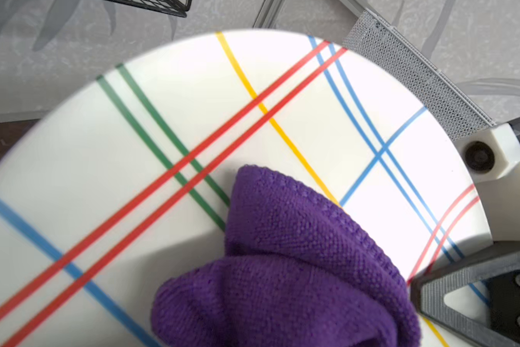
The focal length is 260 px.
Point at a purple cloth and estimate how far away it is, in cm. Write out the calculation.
Pixel: (291, 263)
Edges: (155, 295), (408, 295)
Size in pixels = 408 - 155 = 253 px
True size ≈ 7.4 cm
Depth = focal length * true size / size in pixels = 260 * 7.4 / 253 = 7.6 cm
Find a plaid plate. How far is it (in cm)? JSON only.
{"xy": [150, 155], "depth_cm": 8.7}
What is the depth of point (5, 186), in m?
0.07
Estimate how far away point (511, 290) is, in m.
0.15
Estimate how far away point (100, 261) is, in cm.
7.8
